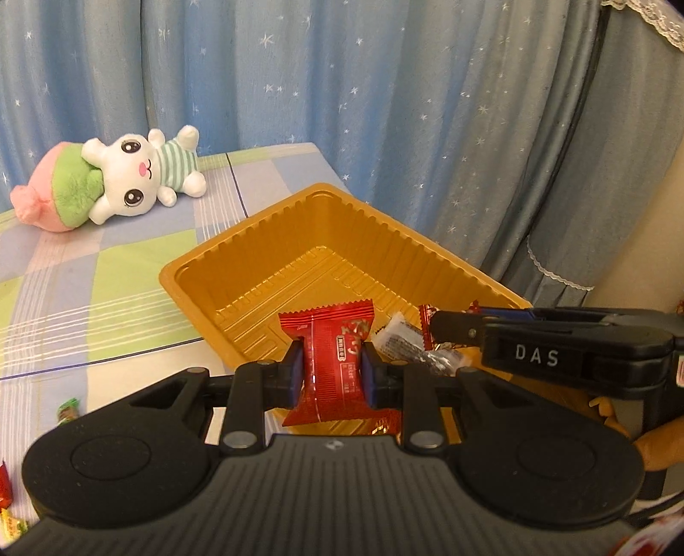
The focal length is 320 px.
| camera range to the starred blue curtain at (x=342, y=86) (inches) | 26.1 |
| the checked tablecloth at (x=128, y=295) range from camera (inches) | 12.1 |
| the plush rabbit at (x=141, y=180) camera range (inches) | 14.7 |
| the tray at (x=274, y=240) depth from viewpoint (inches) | 12.9 |
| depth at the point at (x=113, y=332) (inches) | 10.7 |
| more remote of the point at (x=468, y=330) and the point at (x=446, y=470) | point at (x=468, y=330) |
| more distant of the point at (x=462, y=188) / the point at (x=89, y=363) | point at (x=462, y=188) |
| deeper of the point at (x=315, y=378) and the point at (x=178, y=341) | point at (x=178, y=341) |
